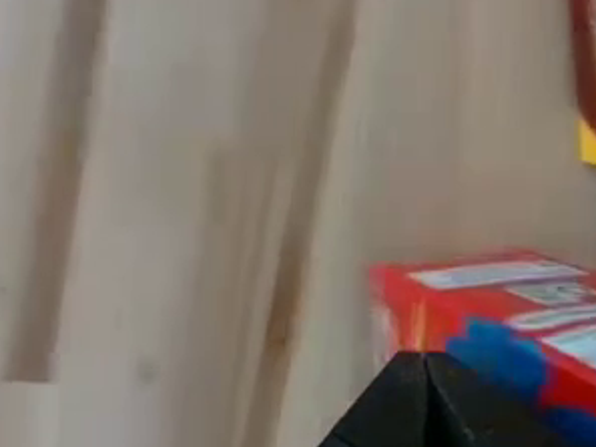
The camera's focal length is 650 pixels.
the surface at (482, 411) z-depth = 7.8cm
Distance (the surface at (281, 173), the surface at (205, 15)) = 7.3cm
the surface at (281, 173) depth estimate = 30.1cm
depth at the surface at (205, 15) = 28.3cm
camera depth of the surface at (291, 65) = 29.4cm
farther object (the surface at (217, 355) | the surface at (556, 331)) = the surface at (217, 355)
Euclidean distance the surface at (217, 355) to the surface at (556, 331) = 22.4cm
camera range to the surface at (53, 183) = 28.1cm
